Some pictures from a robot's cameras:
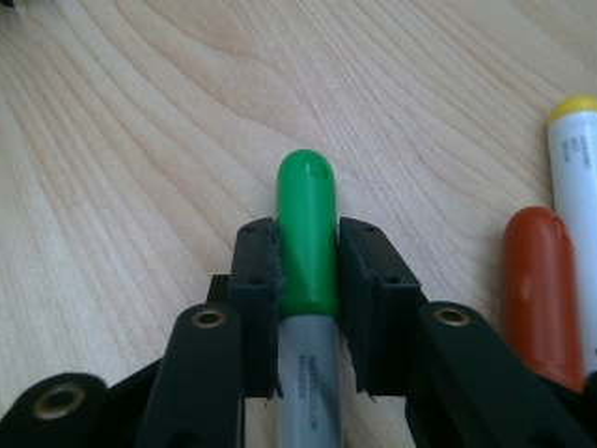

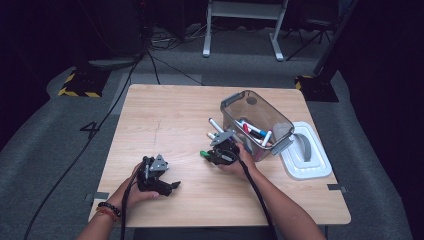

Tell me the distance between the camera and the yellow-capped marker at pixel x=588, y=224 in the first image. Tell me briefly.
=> Approximately 109 mm.
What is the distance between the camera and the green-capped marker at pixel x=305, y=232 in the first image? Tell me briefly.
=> Depth: 90 mm.
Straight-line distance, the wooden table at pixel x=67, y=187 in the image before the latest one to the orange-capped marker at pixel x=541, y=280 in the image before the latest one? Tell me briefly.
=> Approximately 133 mm.
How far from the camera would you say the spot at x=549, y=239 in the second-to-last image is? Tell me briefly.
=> About 105 mm.
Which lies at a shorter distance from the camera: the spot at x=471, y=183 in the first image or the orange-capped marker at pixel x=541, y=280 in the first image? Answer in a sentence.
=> It looks like the orange-capped marker at pixel x=541, y=280 in the first image is nearer.
